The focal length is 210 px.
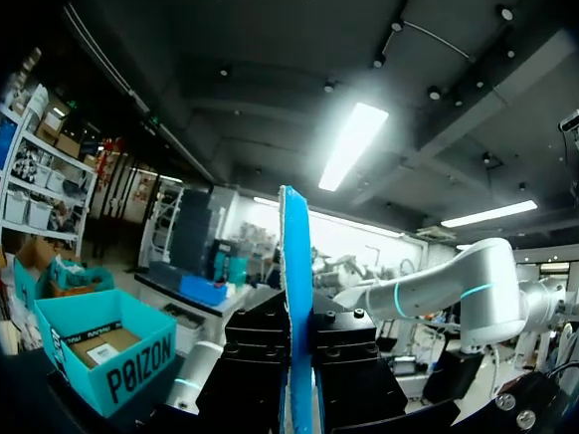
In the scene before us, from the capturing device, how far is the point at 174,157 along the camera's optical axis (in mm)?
3972

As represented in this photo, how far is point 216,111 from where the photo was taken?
2861 mm

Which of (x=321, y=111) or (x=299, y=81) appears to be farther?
(x=321, y=111)

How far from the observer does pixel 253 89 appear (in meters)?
2.267

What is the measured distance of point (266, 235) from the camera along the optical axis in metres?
4.583

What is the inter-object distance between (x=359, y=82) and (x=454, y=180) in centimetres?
212.7

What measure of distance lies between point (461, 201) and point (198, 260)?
13.427 ft

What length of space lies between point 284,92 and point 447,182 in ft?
9.047

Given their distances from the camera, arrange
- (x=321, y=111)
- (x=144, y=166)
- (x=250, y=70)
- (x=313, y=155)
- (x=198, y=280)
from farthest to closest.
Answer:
(x=144, y=166) → (x=313, y=155) → (x=321, y=111) → (x=250, y=70) → (x=198, y=280)

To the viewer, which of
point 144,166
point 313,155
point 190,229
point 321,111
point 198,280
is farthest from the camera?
point 144,166

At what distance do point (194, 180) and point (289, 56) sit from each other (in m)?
3.809

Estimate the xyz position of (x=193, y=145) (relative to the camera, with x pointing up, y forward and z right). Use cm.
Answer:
(124.5, 328.1, -169.9)

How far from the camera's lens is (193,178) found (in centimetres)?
463.4

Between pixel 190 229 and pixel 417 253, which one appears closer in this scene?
pixel 190 229

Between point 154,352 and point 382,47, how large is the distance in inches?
92.46

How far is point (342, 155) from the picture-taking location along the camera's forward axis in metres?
2.312

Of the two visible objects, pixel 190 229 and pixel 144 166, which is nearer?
pixel 190 229

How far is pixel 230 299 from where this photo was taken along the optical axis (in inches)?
62.12

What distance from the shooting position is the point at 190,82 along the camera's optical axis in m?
2.292

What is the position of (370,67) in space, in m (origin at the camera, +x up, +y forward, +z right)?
(1.423, 1.508, 0.746)

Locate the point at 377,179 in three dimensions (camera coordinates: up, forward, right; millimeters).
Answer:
(577, 3004, 1350)

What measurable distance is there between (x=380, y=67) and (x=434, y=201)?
2876 mm

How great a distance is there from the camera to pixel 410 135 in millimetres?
2135
